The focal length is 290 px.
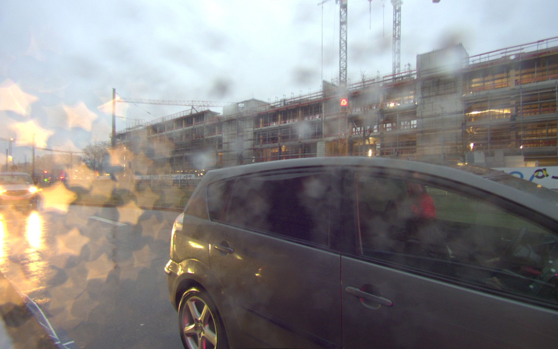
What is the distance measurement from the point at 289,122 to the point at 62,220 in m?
57.1

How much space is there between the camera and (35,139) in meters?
54.3

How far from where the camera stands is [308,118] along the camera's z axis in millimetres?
55802

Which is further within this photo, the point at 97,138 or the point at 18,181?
the point at 97,138

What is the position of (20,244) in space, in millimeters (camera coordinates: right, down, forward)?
(-5702, 1545, 6501)

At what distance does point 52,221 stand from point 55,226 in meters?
1.50

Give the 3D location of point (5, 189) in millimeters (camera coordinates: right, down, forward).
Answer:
(-13565, 780, 14588)

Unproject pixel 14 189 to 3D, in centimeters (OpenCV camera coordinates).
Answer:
(-1327, 78, 1479)

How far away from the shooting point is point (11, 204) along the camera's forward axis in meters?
14.6

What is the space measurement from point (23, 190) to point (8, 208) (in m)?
1.06

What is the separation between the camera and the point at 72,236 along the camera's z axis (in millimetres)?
7400

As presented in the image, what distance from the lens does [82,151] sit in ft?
97.0

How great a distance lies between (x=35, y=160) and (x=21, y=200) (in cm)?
5031

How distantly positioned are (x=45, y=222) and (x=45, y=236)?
2.99 meters

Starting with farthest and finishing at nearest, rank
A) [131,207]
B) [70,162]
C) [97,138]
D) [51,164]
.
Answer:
[51,164]
[70,162]
[97,138]
[131,207]

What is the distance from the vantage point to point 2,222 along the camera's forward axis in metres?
14.4

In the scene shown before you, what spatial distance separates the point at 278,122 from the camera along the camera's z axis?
60.7 m

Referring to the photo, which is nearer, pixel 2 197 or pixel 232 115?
pixel 2 197

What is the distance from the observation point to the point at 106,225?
9017 mm

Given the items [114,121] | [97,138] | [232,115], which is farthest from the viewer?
[232,115]

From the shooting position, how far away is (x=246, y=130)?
67.3 meters

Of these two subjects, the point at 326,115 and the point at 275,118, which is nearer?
the point at 326,115

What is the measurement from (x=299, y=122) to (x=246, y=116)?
14.1 meters
